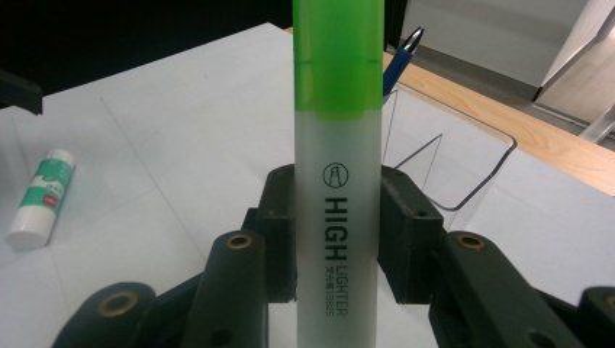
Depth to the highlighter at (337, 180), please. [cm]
8.0 cm.
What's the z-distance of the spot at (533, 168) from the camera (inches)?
11.7 in.
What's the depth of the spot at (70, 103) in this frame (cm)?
39.2 cm.
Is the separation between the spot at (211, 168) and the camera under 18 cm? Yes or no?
No.
